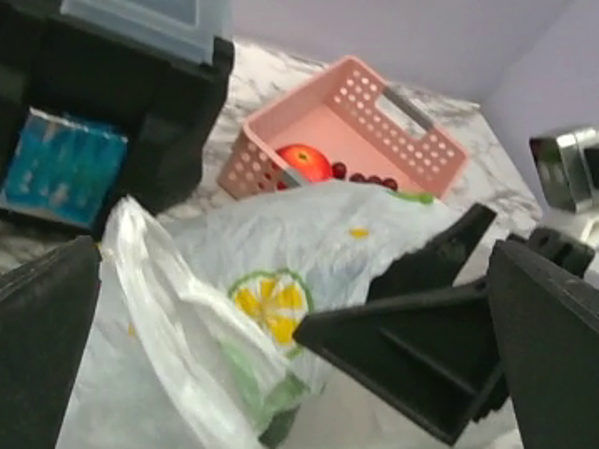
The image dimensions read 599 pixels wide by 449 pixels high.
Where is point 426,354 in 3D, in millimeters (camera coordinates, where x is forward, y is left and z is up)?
(276, -53, -54)

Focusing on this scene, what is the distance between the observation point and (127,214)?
0.25 m

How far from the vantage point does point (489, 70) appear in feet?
3.70

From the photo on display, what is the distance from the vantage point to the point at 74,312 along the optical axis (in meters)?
0.14

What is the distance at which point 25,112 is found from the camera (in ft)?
1.39

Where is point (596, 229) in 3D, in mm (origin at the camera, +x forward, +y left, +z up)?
(318, -147, -2)

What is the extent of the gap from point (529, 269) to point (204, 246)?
29.9cm

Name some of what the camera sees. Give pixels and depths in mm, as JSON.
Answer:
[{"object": "pink basket", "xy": [366, 102], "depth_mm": 867}]

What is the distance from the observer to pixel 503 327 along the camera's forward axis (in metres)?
0.14

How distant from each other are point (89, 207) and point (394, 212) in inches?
8.68

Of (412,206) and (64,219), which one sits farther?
(64,219)

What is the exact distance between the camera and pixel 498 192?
0.99 m

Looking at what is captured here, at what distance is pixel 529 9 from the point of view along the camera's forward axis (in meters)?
1.03

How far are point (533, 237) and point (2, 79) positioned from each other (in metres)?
0.33

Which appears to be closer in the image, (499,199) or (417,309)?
(417,309)

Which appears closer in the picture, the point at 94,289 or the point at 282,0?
the point at 94,289

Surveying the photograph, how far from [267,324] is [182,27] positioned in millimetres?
228

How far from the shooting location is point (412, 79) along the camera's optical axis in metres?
1.09
